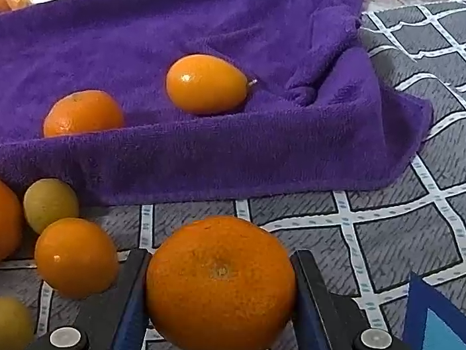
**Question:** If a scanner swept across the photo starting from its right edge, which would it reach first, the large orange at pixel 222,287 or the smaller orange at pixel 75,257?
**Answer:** the large orange

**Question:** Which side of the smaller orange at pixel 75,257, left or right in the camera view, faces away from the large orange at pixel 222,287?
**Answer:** left

